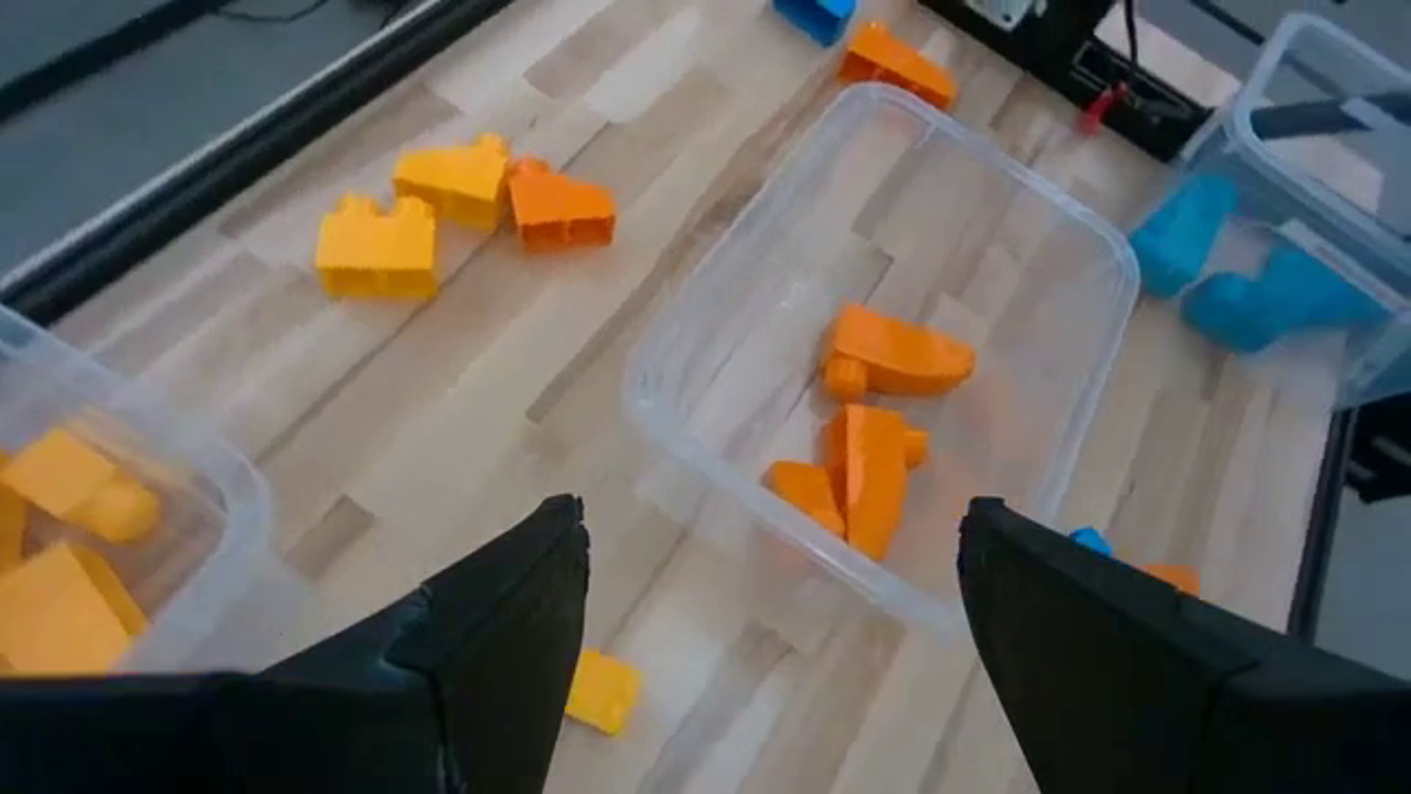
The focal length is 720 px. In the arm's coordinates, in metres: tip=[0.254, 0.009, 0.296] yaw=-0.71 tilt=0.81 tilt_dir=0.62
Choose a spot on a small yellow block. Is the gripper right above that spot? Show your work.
Small yellow block: at (605, 687)
Going straight down, the gripper lands at: (594, 674)
Error right in the picture ≈ 0.004 m
Error up in the picture ≈ -0.007 m
Picture right, in the arm's axes = (cos(yaw), sin(yaw)) = (cos(-0.71), sin(-0.71)) = (0.758, -0.652)
Picture up, in the arm's axes = (-sin(yaw), cos(yaw)) = (0.652, 0.758)
Move = error right × picture right + error up × picture up = 0.004 × (0.758, -0.652) + (-0.007) × (0.652, 0.758) = (-0.002, -0.008) m
New position = tip + move = (0.254, 0.009) + (-0.002, -0.008) = (0.252, 0.001) m
Distance to move = √((-0.002)² + (-0.008)²) = 0.008 m
Lined up (within 0.02 m)? 0.008 < 0.02, so yes
